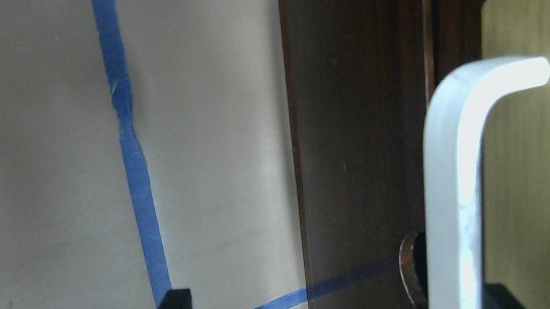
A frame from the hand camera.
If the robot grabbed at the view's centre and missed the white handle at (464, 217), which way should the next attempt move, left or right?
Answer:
right
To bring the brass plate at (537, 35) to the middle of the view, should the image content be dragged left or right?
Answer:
left
